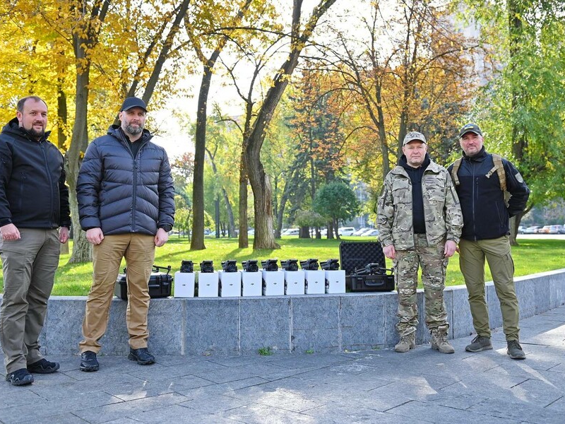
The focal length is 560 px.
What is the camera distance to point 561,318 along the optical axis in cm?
838

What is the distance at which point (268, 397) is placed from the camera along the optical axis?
4.35m

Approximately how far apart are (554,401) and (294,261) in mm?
3032

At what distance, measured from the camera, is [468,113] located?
27428 millimetres

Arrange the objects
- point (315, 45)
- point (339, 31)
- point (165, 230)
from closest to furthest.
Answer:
point (165, 230)
point (315, 45)
point (339, 31)

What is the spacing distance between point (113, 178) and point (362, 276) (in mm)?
2947

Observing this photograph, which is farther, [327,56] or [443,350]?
[327,56]

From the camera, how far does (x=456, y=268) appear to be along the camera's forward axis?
11553 mm

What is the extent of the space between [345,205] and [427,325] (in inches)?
1293

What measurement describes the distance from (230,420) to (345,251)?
3661 millimetres

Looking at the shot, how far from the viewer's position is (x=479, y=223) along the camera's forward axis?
19.8 feet

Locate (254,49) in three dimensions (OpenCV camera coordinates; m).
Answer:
(-0.67, -3.88, 13.51)

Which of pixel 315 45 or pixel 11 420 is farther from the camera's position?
pixel 315 45

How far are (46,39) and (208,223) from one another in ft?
114

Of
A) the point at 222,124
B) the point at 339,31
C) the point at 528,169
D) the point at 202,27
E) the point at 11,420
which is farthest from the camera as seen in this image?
the point at 222,124

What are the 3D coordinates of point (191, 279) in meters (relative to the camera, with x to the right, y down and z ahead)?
(-0.96, 0.72, 5.98)

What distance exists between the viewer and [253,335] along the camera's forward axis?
590 cm

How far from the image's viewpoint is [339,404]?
4170 millimetres

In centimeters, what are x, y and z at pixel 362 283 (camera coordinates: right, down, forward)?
(91, 81, 641)

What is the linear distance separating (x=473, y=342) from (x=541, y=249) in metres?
17.9

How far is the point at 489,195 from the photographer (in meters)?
6.03

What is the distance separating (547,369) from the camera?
5238 millimetres

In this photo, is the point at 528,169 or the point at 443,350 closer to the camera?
the point at 443,350
